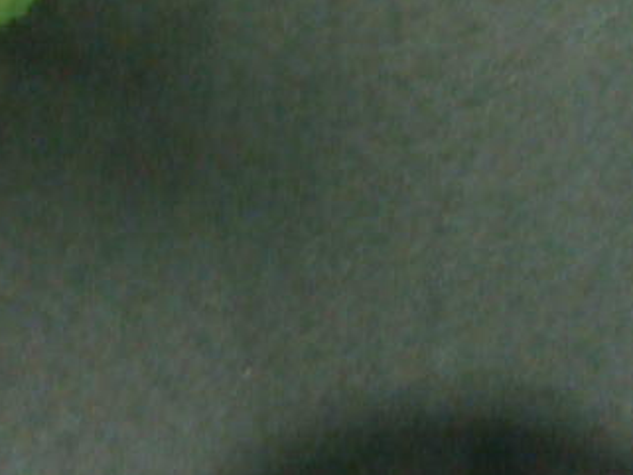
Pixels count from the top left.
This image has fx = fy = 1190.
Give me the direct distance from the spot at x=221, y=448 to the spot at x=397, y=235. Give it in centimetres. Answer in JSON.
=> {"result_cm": 5.2}
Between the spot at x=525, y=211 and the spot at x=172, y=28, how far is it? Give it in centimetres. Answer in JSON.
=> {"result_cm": 7.5}
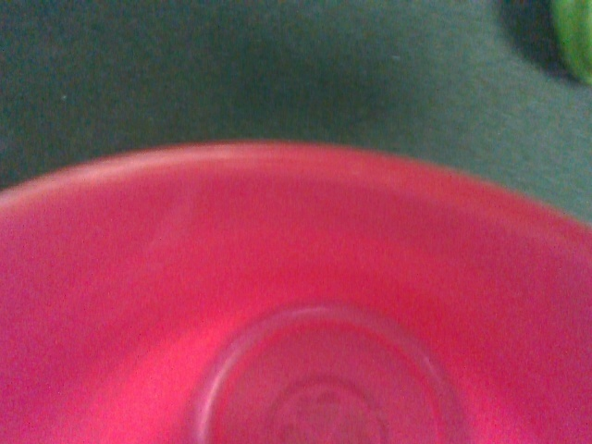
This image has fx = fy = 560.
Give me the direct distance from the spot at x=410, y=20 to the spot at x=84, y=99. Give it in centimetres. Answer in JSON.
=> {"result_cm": 10.2}
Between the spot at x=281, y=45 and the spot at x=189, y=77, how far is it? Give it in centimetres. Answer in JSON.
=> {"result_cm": 3.0}
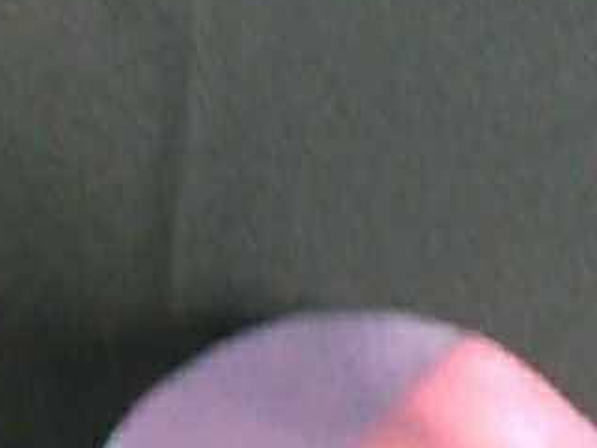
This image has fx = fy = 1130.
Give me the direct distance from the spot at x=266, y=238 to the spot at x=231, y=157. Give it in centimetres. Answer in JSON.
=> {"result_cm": 2.2}
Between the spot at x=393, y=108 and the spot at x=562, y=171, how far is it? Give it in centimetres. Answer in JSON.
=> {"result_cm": 4.4}
